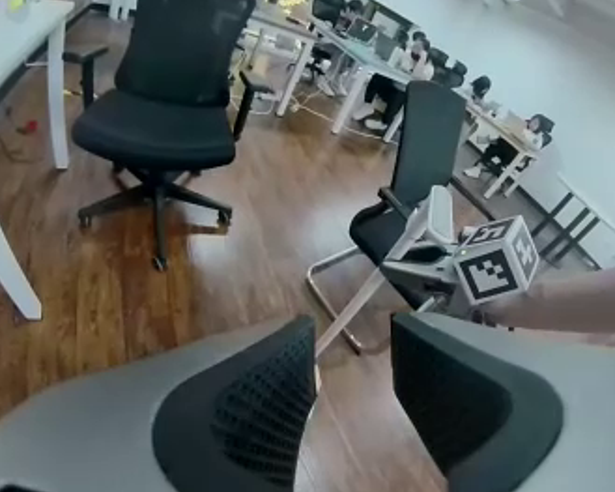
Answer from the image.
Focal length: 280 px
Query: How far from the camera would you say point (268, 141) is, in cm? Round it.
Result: 195
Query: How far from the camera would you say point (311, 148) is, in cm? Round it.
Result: 212
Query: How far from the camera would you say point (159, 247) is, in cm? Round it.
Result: 107
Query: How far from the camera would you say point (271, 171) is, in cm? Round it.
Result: 175
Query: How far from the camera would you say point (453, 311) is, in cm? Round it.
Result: 33
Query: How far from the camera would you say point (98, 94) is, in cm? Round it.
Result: 153
